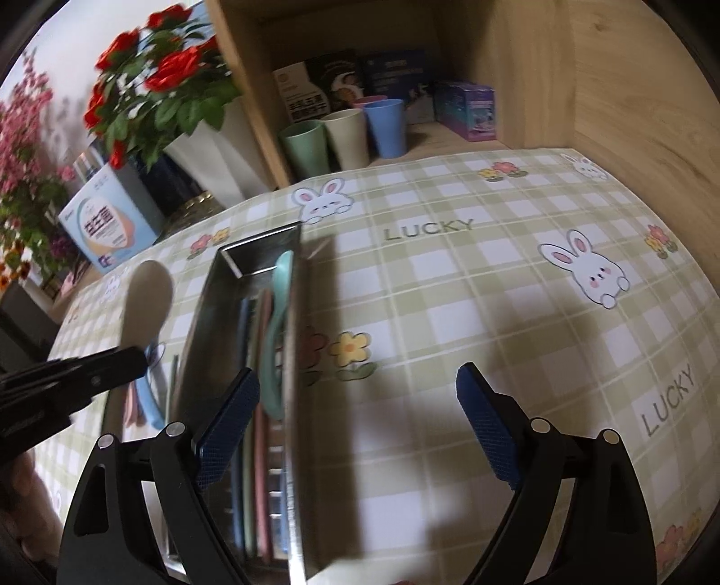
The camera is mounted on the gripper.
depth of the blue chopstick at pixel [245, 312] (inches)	9.6
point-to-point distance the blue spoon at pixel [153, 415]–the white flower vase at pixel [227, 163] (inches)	14.3
